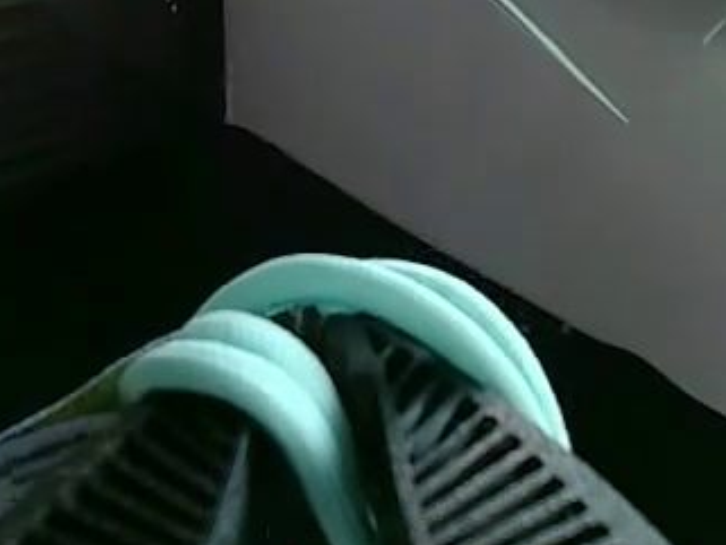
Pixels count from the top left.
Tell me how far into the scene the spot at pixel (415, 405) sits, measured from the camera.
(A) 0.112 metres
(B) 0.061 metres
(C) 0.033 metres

(A) 0.112 metres

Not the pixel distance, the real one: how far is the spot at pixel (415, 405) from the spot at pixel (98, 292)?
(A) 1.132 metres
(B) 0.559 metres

(B) 0.559 metres

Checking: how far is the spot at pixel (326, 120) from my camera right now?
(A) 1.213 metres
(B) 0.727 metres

(B) 0.727 metres

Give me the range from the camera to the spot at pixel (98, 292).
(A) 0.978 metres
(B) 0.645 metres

(B) 0.645 metres

